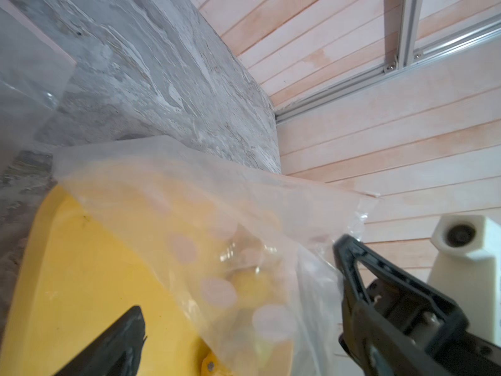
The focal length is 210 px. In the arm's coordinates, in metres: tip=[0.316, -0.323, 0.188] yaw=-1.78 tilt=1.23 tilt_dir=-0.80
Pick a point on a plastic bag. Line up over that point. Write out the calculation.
Plastic bag: pixel (12, 68)
Where the gripper would land: (80, 304)
Gap right in the image: about -0.094 m
Gap up in the image: about 0.161 m
Image right, in the arm's axes = (cos(yaw), sin(yaw)) = (cos(-1.78), sin(-1.78)) = (-0.208, -0.978)
Image up, in the arm's axes = (-sin(yaw), cos(yaw)) = (0.978, -0.208)
Move = gap right * image right + gap up * image up = -0.094 * (-0.208, -0.978) + 0.161 * (0.978, -0.208) = (0.177, 0.058) m
Target = tip + move = (0.316, -0.323) + (0.177, 0.058) = (0.493, -0.265) m
Distance to move = sqrt(0.177^2 + 0.058^2) = 0.186 m
Lined up to begin with (within 0.02 m)? 0.186 >= 0.02, so no
